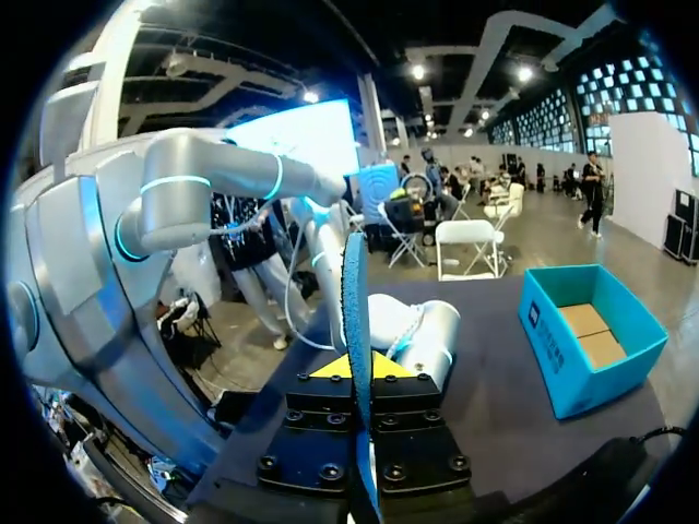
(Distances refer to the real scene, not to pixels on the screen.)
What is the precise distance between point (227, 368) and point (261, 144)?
6.100 feet

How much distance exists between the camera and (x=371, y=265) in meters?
3.203

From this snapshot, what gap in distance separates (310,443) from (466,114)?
24.721 ft

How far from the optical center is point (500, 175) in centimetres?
521.3

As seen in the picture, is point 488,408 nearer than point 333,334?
Yes

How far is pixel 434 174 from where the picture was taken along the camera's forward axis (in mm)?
3114

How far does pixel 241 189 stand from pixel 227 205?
1.255m

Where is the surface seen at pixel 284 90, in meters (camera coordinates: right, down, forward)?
(-2.011, -4.459, 4.201)

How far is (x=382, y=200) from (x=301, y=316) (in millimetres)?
1976

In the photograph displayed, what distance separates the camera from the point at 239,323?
2.189 m

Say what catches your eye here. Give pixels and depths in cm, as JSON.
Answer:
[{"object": "insole", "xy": [355, 329], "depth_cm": 8.8}]

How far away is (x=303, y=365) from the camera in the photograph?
1.749 feet

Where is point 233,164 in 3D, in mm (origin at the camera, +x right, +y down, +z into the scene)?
(-221, -175, 311)

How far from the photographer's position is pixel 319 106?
1.449m

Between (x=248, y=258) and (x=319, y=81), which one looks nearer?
(x=248, y=258)

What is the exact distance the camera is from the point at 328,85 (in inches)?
176.56

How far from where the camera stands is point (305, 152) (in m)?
1.593

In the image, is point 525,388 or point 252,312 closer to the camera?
point 525,388
